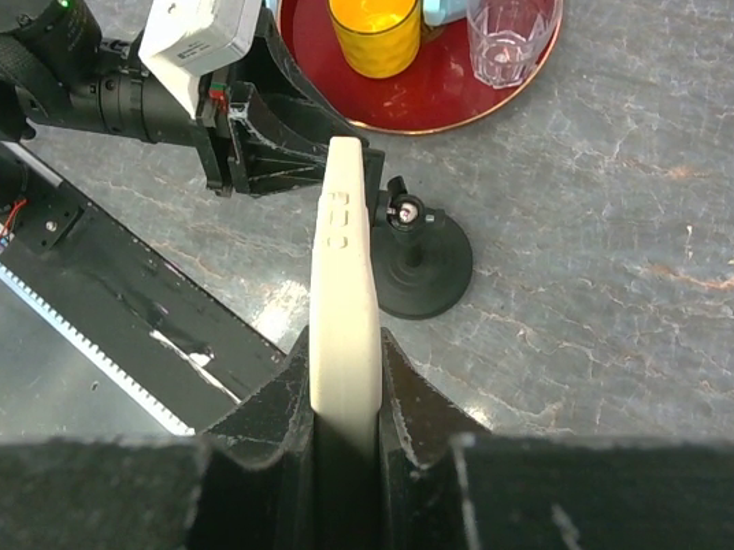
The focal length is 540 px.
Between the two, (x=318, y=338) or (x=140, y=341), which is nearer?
(x=318, y=338)

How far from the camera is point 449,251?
517mm

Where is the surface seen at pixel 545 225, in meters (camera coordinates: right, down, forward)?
(0.175, -0.049, 0.525)

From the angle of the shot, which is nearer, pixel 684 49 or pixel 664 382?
pixel 664 382

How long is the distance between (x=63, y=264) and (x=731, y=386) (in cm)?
67.6

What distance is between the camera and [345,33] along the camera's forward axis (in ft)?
1.636

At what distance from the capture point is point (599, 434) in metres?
0.484

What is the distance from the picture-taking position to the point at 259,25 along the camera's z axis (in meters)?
0.290

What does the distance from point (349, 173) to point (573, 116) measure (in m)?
0.461

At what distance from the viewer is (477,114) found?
0.551 metres

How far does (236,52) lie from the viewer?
0.768 ft

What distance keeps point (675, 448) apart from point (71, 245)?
0.653m

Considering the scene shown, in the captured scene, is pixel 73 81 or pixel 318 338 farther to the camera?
pixel 73 81

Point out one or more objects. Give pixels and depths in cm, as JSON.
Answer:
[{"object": "cream phone", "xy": [344, 246], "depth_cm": 11.5}]

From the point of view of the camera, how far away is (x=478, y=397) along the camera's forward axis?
0.503m

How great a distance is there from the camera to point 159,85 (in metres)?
0.295

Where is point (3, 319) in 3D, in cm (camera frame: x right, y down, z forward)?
(-40.2, 4.9, 58.1)

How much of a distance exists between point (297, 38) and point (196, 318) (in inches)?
13.01
